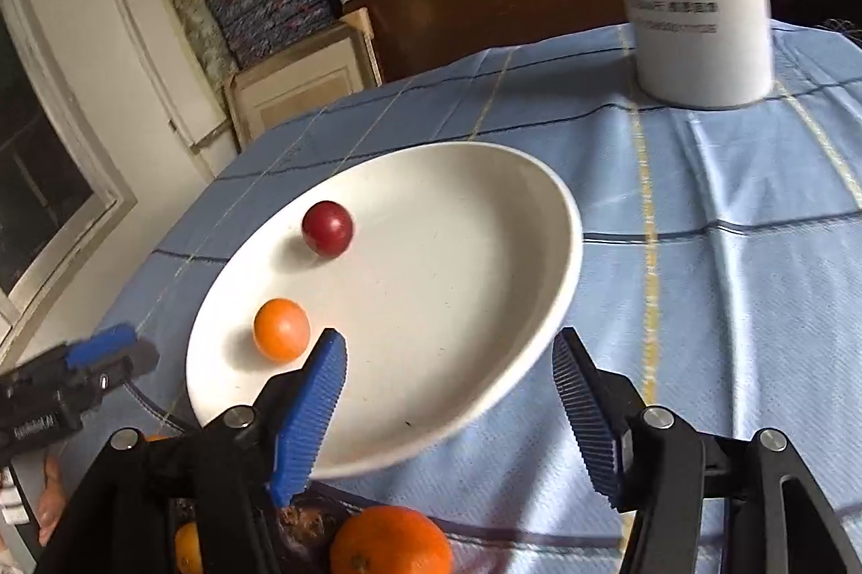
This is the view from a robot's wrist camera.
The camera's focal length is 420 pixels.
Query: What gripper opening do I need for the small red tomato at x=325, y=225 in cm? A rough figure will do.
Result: 4
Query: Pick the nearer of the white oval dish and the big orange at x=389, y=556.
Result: big orange
